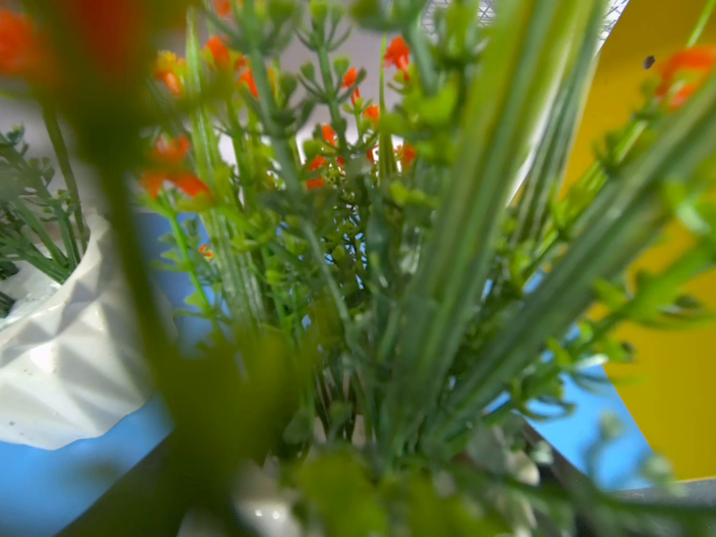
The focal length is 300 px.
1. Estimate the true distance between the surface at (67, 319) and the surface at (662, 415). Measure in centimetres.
around 28.3 cm
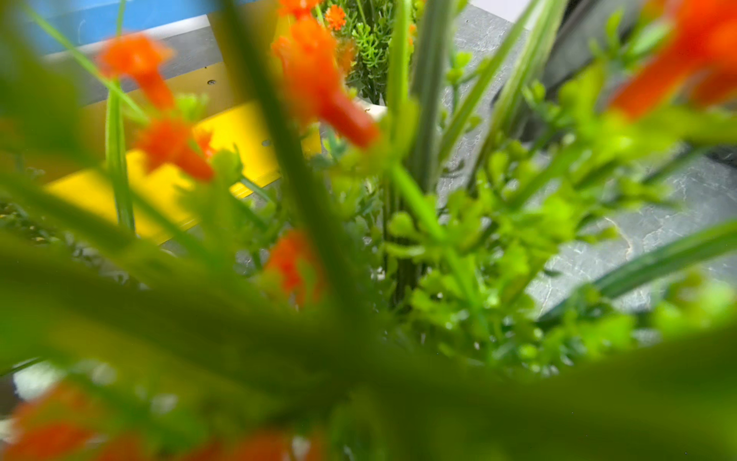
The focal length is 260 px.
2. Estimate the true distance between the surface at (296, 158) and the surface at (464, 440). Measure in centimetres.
around 6.5 cm
